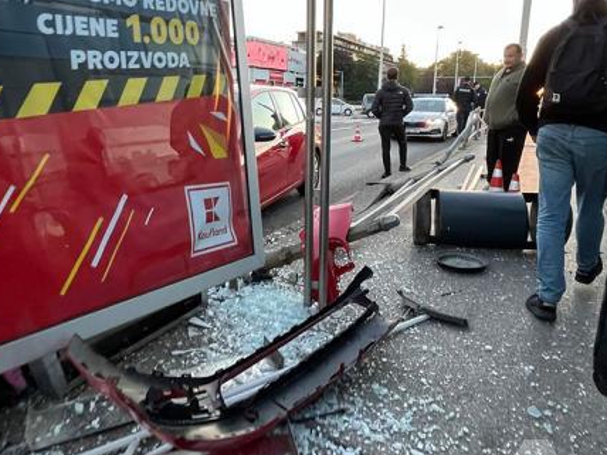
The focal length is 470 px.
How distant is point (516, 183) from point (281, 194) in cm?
317

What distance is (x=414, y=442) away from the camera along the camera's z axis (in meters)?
1.98

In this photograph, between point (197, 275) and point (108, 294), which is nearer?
point (108, 294)

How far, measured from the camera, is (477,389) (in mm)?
2308

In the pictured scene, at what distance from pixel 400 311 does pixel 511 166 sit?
374 cm

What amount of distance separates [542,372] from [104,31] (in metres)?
2.51

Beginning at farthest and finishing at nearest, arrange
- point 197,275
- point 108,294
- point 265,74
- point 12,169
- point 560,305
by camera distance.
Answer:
point 265,74 → point 560,305 → point 197,275 → point 108,294 → point 12,169

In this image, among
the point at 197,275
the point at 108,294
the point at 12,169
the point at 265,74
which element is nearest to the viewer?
the point at 12,169

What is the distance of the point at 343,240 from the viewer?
314cm

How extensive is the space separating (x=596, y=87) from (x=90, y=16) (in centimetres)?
264

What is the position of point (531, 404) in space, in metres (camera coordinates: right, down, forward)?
(1.01, 0.78, 2.21)

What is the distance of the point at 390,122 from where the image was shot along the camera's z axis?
8650 mm

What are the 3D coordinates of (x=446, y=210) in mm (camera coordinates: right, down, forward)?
(1224, -164, 4097)

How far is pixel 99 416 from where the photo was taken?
207 centimetres

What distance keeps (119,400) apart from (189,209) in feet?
2.95

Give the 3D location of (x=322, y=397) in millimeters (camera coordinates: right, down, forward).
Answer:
(84, 760, 2225)

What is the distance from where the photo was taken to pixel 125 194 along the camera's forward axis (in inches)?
71.6

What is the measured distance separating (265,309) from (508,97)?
422 centimetres

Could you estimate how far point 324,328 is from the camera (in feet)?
9.17

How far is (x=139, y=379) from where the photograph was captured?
5.31ft

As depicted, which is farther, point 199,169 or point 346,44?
point 346,44

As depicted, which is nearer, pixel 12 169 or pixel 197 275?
pixel 12 169

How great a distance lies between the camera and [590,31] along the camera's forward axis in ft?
8.67
